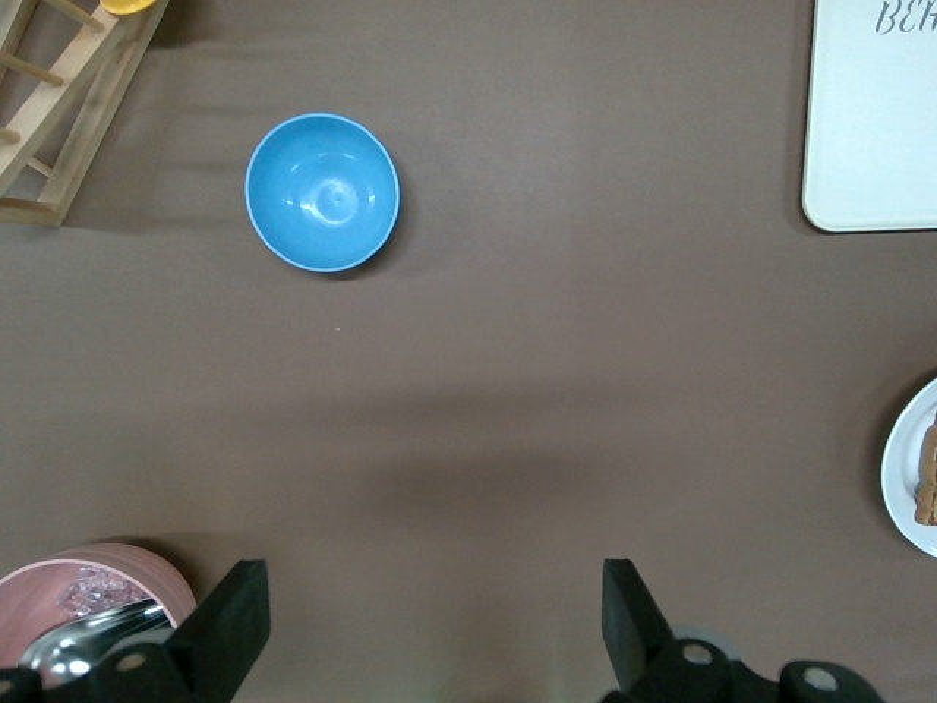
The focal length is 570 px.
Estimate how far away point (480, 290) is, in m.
0.557
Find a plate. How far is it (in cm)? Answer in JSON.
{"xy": [905, 440], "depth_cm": 57.0}
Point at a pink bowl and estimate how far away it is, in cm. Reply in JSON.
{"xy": [31, 592], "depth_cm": 55.7}
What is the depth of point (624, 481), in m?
0.591
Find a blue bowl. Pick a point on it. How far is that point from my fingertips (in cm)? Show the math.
Where the fingertips would meet: at (437, 572), depth: about 16.4 cm
Blue bowl: at (319, 183), depth: about 52.3 cm
Forward = object depth - fingertip depth = 52.3 - 16.4 = 35.9 cm
Right of the fingertips: about -13.2 cm
Down from the fingertips: about -22.4 cm
Total distance = sqrt(forward^2 + right^2 + down^2) = sqrt(35.9^2 + (-13.2)^2 + (-22.4)^2) = 44.3 cm
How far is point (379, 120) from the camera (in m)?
0.529
